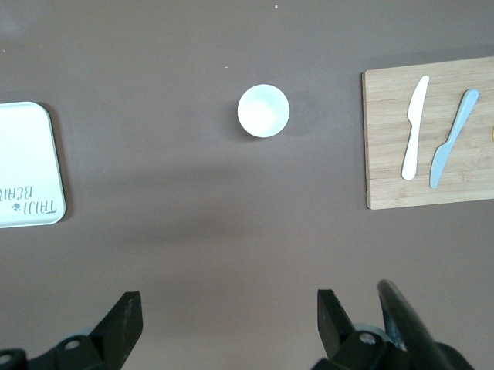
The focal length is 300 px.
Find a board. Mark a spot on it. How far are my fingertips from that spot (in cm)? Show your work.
Where the fingertips would meet: pixel (229, 294), depth ~ 16.4 cm
Board: pixel (467, 179), depth ~ 51.9 cm
Ahead = object depth - fingertip depth = 51.9 - 16.4 = 35.5 cm
Right of the fingertips ~ 39.4 cm
Down from the fingertips ~ -7.2 cm
Total distance = sqrt(ahead**2 + right**2 + down**2) = sqrt(35.5**2 + 39.4**2 + (-7.2)**2) = 53.5 cm
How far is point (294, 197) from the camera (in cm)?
54.1
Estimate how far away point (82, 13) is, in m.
0.50
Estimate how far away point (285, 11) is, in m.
0.49
